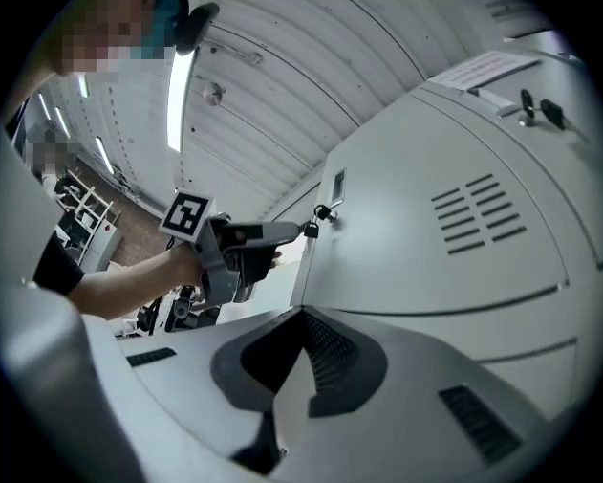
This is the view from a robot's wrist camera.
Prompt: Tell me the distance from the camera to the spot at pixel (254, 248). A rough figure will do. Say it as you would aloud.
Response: Twenty centimetres.

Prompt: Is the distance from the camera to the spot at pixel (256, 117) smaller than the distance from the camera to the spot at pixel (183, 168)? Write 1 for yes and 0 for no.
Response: 1

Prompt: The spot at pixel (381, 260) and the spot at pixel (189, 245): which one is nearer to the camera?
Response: The spot at pixel (381, 260).

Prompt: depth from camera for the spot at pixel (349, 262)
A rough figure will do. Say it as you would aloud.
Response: Seventeen centimetres.

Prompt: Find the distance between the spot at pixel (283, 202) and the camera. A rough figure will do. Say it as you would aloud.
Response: Two hundred three centimetres.

